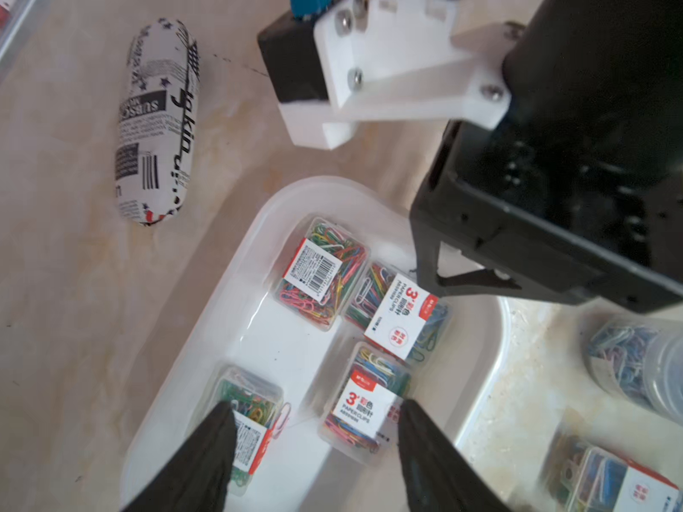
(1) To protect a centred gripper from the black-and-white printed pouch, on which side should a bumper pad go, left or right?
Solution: left
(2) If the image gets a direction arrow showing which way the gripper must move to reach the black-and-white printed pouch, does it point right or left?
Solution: left
